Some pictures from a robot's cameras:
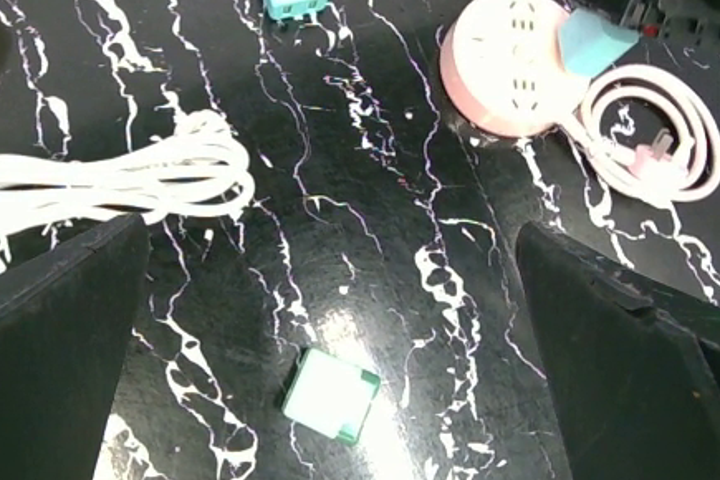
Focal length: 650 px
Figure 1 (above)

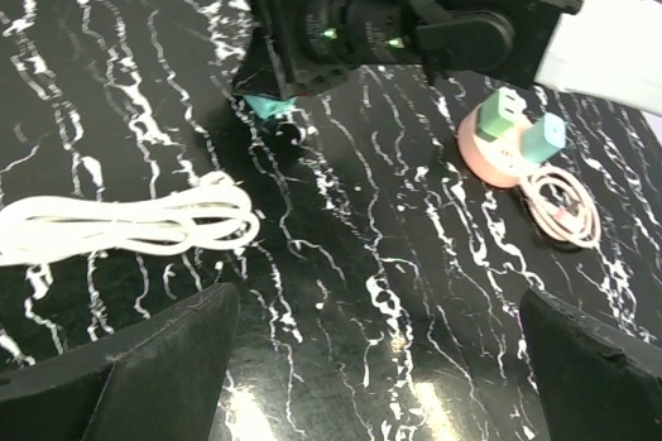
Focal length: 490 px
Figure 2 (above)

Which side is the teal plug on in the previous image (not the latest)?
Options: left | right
right
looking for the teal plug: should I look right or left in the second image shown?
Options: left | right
right
